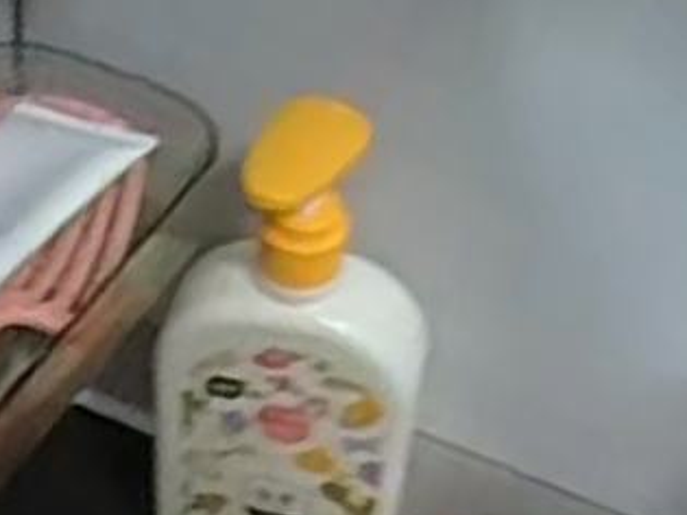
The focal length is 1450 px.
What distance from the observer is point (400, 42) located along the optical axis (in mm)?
497

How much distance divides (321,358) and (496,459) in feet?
0.378

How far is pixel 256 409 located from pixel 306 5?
0.507 ft

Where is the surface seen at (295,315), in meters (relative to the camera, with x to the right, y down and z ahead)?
(-0.017, 0.021, 0.524)

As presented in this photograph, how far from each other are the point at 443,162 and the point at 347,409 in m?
0.099

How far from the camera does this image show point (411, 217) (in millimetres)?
550

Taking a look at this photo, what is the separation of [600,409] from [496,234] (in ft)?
0.281

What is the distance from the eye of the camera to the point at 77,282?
0.485 metres

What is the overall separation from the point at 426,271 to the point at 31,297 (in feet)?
0.539

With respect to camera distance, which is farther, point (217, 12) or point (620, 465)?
point (620, 465)

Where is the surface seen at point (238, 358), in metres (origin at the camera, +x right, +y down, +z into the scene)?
(-0.039, 0.038, 0.538)

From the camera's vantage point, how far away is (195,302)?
1.779 ft

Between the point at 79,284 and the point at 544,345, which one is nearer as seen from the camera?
the point at 79,284

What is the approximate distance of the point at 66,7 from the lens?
1.805 feet

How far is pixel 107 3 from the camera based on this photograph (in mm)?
543

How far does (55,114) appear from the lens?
1.710 feet

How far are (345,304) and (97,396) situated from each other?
21.1 centimetres

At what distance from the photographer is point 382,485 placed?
1.880 feet

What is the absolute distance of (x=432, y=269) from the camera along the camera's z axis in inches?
22.19

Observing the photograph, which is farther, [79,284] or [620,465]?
[620,465]

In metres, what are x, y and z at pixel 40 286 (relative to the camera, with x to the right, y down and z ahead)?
(-0.101, 0.010, 0.475)
